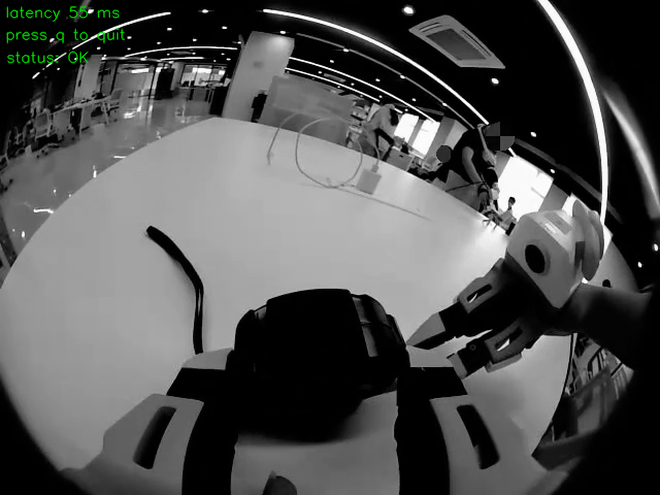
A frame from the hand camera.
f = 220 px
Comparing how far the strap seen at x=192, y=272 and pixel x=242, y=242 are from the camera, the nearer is the strap seen at x=192, y=272.
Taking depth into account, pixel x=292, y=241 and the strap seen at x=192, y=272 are 12.6 cm apart.
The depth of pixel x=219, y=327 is 14.5 cm.
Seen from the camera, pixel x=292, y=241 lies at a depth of 25.9 cm.
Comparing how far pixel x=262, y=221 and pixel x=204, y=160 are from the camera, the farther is pixel x=204, y=160.
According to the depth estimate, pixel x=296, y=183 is 40.8 cm from the camera.
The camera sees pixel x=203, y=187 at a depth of 28.5 cm.
